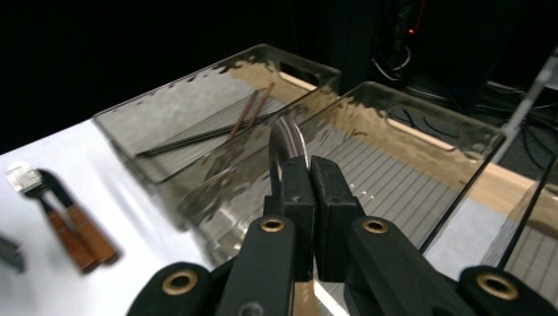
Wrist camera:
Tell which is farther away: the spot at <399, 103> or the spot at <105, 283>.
spot at <399, 103>
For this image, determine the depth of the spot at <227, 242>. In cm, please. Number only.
27.8
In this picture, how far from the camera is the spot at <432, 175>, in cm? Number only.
32.6
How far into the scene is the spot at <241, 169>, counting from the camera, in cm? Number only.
25.7
